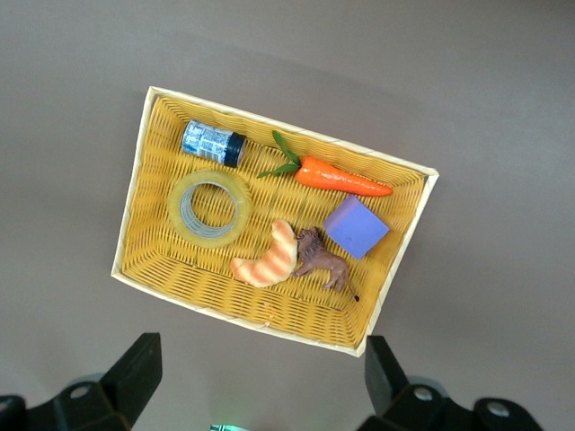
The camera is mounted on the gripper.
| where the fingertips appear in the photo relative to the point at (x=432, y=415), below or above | Above. |
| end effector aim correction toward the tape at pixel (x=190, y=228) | Left by 128 millimetres, up by 4 millimetres. |
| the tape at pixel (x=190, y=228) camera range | 500 millimetres. |
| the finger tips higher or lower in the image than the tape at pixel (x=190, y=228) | Lower. |
